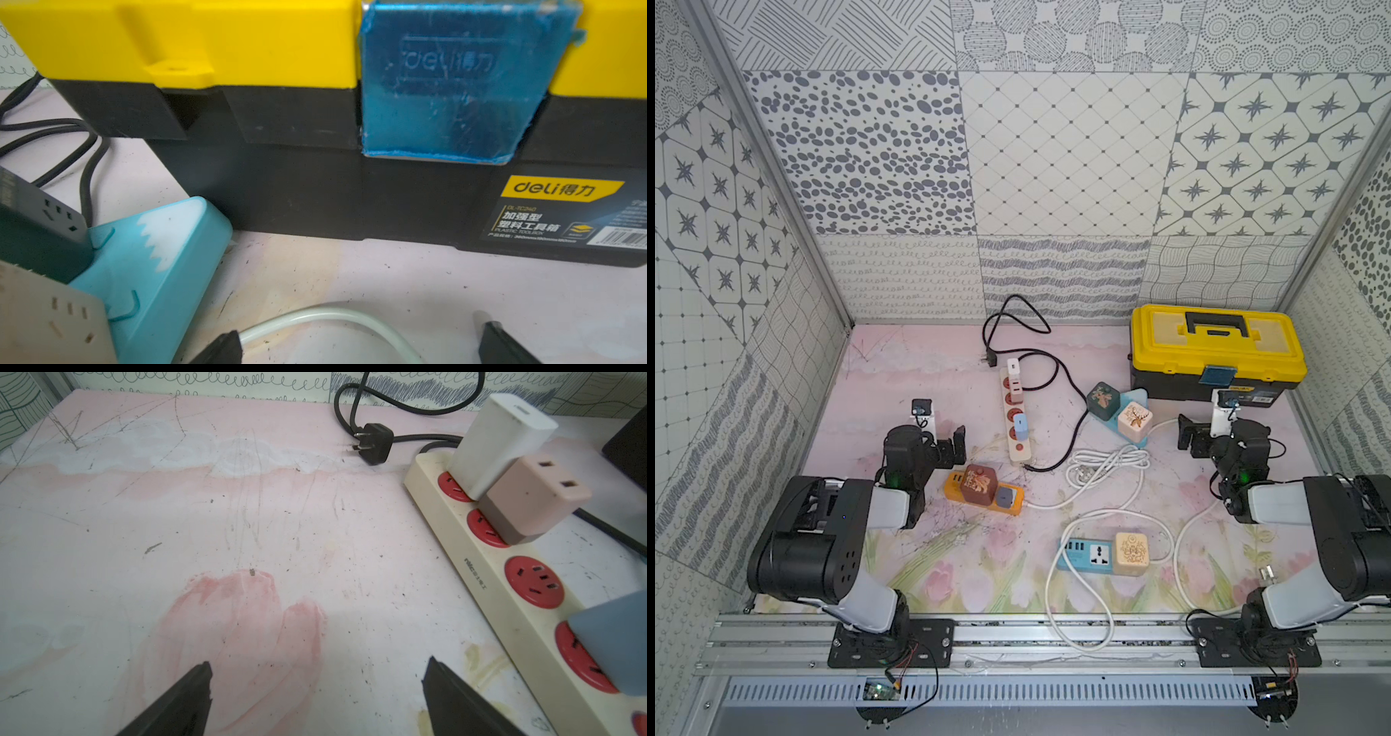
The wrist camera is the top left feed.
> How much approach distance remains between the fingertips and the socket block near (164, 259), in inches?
2.2
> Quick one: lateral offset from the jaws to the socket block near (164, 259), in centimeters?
11.2 left
